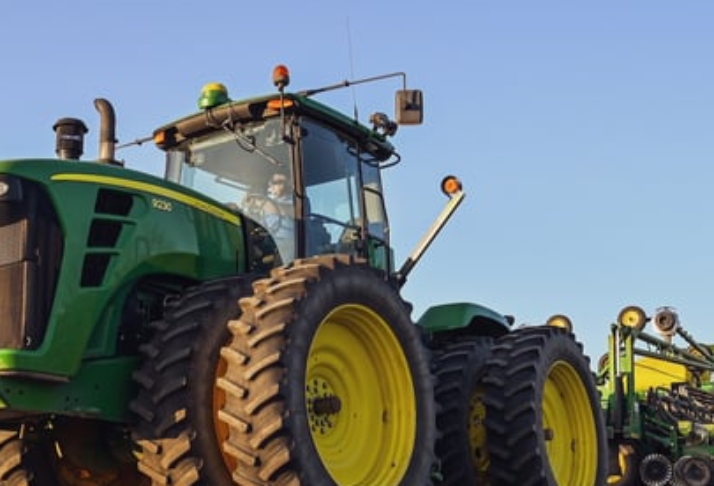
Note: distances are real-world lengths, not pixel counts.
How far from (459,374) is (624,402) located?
5.11 metres

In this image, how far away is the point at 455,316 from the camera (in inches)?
379

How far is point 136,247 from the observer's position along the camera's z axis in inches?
265

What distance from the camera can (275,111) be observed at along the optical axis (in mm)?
8365

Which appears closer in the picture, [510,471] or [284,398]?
[284,398]

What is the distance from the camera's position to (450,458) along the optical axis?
8731 mm

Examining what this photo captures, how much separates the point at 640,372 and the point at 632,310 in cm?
219

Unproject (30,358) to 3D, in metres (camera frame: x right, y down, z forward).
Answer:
(-1.80, 0.64, 6.13)

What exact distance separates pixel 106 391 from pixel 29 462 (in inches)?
42.0

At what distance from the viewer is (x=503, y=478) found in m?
8.76

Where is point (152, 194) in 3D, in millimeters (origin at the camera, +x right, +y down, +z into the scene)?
(-1267, -298, 6921)

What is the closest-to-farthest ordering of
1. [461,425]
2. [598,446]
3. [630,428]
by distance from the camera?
[461,425] → [598,446] → [630,428]

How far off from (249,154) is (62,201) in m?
2.25

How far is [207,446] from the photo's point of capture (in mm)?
6252

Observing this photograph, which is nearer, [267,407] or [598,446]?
[267,407]

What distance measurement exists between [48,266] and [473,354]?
3.92 meters

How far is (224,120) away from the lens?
851 centimetres

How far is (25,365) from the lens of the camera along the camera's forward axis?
20.0 feet

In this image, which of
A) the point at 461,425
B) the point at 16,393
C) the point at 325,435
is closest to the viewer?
the point at 16,393

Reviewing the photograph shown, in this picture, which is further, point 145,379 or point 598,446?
point 598,446

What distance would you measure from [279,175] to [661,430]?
7353mm

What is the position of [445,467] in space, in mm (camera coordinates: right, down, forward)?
(701, 1789, 8813)

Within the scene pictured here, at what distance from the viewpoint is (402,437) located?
761cm
